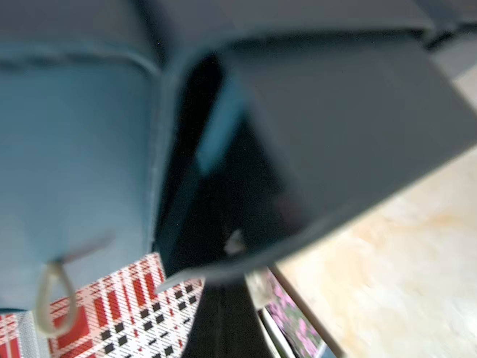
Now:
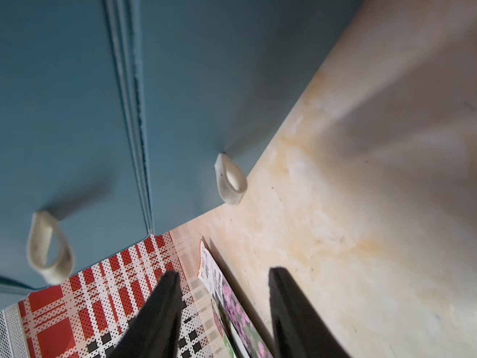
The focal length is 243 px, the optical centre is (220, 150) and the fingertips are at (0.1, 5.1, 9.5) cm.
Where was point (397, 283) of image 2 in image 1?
[465, 246]
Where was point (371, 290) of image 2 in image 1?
[439, 254]
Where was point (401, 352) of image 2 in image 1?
[463, 301]
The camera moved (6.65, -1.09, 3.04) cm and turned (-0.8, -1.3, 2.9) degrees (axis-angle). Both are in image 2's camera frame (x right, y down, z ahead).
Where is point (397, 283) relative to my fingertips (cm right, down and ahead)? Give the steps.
Match in image 1: (465, 246)
Lens distortion: small
Corrected for the turn = (465, 246) rotated by (0.8, 1.3, -2.9) degrees = (480, 231)
Parallax in x = 480 - 397 = 83 px
Pixels from centre = 480 - 220 = 260 px
Depth = (focal length · move right - pixels from centre · move ahead) / parallax = (243 · 6.65 - 260 · 3.04) / 83 = (1615.95 - 790.4) / 83 = 825.55 / 83 = 9.9 cm
Right of the camera ≈ 7.2 cm
Down from the camera ≈ 5.0 cm
From the fingertips = (right, down, depth) - fingertips = (7.2, 5.0, 9.9) - (0.1, 5.1, 9.5) = (7.1, -0.1, 0.4) cm
Would closing now pinch that exact spot? no
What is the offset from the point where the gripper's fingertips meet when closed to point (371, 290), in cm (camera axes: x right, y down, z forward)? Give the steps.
Match in image 1: (439, 254)
Lens distortion: small
Corrected for the turn = (439, 254) rotated by (0.8, 1.3, -2.9) degrees = (453, 241)
Parallax in x = 453 - 371 = 82 px
Pixels from centre = 453 - 220 = 233 px
Depth = (focal length · move right - pixels from centre · move ahead) / parallax = (243 · 6.65 - 233 · 3.04) / 82 = (1615.95 - 708.32) / 82 = 907.63 / 82 = 11.1 cm
Right of the camera ≈ 6.9 cm
Down from the camera ≈ 5.9 cm
From the fingertips = (right, down, depth) - fingertips = (6.9, 5.9, 11.1) - (0.1, 5.1, 9.5) = (6.8, 0.8, 1.6) cm
Would closing now pinch that exact spot? no
